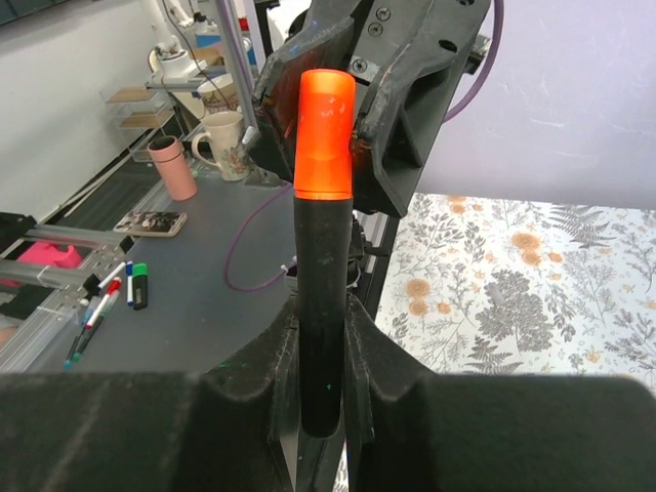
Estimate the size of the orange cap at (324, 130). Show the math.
Real size ≈ 3.3 cm
Endpoints: (322, 200), (326, 69)
Apparent size = √((326 − 322)² + (200 − 69)²) = 131 px
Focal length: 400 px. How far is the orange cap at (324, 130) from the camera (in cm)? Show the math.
Distance from the camera = focal length × real size ÷ apparent size = 400 × 3.3 ÷ 131 = 10.1 cm
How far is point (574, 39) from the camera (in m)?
0.608
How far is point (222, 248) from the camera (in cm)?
79.1
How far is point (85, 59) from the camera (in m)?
2.278
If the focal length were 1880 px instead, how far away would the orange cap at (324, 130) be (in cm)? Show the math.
Distance from the camera = focal length × real size ÷ apparent size = 1880 × 3.3 ÷ 131 = 47.4 cm
